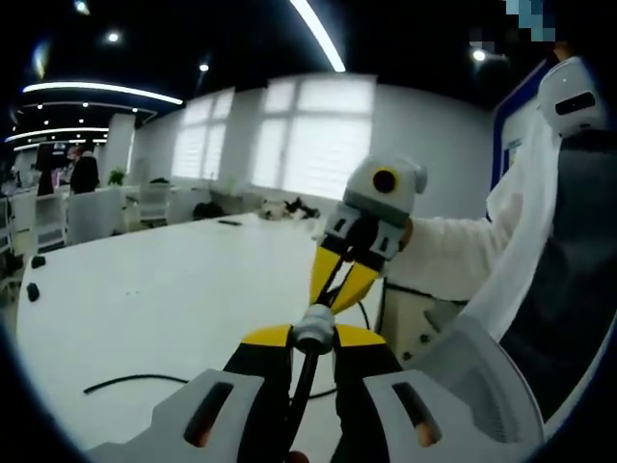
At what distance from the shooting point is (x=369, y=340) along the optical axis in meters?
0.09

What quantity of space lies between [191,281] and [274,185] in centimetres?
232.8

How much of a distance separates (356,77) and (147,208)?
10.839ft

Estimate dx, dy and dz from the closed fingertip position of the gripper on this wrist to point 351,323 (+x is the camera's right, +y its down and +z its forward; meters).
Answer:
(0.106, 0.185, 0.392)

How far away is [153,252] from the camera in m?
0.67

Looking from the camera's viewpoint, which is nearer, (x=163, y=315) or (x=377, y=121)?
(x=163, y=315)

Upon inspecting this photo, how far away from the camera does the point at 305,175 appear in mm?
2574

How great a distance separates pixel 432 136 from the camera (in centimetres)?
194.7

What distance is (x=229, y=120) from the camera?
2.80 meters

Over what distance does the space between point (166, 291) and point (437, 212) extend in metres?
2.58

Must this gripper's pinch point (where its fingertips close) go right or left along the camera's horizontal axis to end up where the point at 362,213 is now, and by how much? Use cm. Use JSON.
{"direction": "right", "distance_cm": 5.4}

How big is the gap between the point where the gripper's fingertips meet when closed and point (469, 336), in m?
0.21

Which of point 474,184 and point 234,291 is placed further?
point 474,184

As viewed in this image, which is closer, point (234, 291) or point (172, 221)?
point (234, 291)

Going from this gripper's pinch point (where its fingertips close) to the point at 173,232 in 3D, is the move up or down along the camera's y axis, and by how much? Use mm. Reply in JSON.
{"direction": "up", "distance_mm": 62}

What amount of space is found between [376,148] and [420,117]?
2.429 ft

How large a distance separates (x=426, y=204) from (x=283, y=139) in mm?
2031

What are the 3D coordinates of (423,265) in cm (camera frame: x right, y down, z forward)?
(17.3, 5.0, 27.7)

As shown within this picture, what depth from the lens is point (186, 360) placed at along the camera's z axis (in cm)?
28.1

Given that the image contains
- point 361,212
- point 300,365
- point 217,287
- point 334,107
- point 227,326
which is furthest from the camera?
point 334,107

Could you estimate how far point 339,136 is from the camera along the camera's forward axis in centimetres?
233.2

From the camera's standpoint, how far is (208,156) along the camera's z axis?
9.982 feet

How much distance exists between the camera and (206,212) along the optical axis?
147.6 cm

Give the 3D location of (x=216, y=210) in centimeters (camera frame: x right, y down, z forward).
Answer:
(-78.6, -18.9, 156.1)

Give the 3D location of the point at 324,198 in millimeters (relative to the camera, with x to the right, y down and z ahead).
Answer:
(167, -445, 2545)

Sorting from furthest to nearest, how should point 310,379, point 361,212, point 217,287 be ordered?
point 217,287
point 361,212
point 310,379

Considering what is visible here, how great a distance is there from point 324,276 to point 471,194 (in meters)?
2.67
